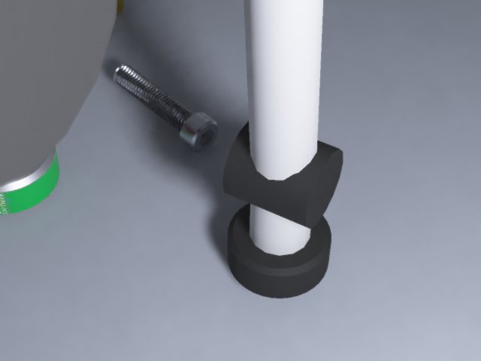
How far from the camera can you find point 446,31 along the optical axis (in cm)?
94.6

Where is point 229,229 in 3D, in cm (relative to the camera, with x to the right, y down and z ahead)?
(-0.8, 3.7, 73.3)

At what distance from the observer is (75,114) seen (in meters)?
0.198

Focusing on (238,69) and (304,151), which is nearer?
(304,151)

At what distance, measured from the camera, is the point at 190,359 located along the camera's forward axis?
694 mm

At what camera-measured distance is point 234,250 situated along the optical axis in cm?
72.0

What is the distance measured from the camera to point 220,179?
2.662 ft

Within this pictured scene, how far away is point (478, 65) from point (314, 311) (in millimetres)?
326

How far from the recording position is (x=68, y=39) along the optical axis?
0.185 metres

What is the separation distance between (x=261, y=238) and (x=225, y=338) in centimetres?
7.7

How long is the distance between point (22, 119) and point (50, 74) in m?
0.010

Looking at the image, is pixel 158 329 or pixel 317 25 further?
pixel 158 329

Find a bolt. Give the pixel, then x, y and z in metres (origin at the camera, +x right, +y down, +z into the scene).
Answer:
(169,109), at (-0.061, -0.061, 0.835)

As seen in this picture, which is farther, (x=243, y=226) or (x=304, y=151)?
(x=243, y=226)

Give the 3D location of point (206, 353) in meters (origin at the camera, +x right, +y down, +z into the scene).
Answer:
(-0.024, 0.123, 0.698)

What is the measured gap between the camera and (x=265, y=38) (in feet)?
1.815

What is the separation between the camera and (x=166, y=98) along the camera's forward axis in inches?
33.06

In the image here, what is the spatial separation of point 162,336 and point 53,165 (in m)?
0.174
